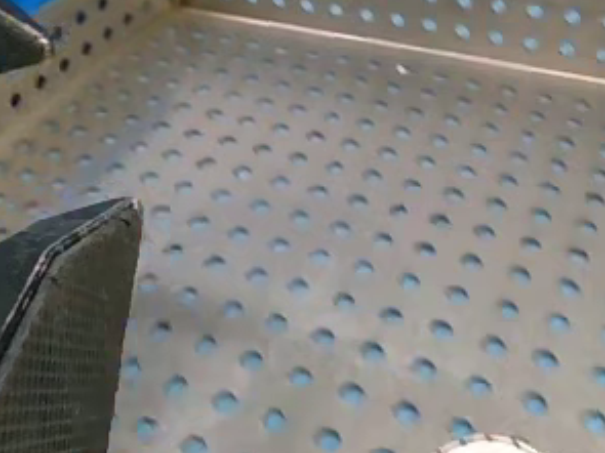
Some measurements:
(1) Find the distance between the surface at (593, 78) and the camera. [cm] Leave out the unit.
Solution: 32.7
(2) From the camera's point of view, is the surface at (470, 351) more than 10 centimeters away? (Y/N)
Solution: Y.
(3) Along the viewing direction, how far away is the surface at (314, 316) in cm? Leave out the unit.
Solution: 23.8
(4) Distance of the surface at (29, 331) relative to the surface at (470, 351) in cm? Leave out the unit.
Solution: 17.3
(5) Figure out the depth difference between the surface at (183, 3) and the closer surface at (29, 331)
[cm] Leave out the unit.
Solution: 32.2
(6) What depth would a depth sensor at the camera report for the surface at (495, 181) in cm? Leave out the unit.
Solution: 28.2
